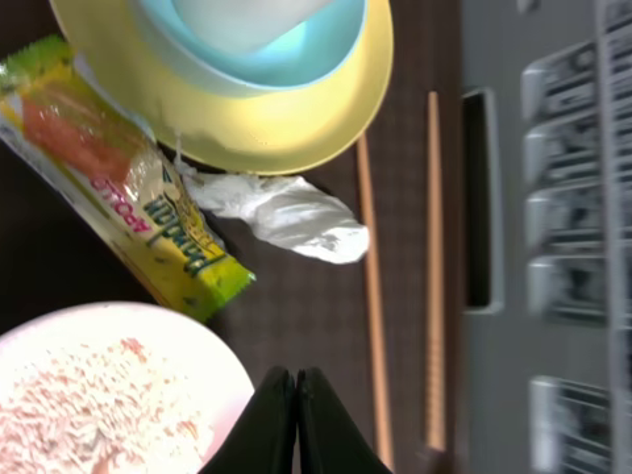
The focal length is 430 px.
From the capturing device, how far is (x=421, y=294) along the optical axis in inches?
11.15

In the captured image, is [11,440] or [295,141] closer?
[11,440]

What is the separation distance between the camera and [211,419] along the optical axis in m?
0.20

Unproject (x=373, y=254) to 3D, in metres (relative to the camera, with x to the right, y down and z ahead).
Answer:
(0.035, 0.011, 0.266)

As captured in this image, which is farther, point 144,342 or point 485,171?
point 485,171

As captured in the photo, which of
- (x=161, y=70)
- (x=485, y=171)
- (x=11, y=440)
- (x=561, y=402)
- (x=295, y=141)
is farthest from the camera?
(x=485, y=171)

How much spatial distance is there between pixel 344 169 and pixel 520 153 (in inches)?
4.38

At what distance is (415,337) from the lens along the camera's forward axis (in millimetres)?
278

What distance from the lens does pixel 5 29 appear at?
174 mm

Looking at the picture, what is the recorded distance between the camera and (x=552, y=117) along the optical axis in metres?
0.26

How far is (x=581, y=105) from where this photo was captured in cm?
24.3

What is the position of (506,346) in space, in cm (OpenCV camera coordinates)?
(12.0, 7.0, 27.6)

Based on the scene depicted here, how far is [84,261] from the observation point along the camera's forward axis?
184 millimetres

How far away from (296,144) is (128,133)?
8.6cm

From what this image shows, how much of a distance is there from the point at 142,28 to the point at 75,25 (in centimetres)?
2.8

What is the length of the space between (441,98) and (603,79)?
0.302 feet

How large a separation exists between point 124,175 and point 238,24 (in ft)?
0.27

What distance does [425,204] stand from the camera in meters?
0.29

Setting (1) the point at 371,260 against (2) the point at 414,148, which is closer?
(1) the point at 371,260

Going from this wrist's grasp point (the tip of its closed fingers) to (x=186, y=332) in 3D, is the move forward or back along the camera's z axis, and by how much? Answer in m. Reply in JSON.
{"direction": "forward", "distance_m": 0.082}

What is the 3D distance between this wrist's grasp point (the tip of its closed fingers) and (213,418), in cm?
11.8

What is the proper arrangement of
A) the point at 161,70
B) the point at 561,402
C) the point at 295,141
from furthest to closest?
the point at 561,402, the point at 295,141, the point at 161,70

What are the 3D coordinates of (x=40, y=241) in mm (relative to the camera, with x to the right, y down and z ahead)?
(-118, 2, 176)

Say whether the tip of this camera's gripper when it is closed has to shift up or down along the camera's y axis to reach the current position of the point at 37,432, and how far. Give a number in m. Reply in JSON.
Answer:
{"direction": "down", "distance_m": 0.046}

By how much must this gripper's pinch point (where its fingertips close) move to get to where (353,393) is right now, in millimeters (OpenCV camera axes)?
(28, 58, 158)

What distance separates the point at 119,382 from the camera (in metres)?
0.18

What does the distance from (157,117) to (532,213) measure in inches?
8.67
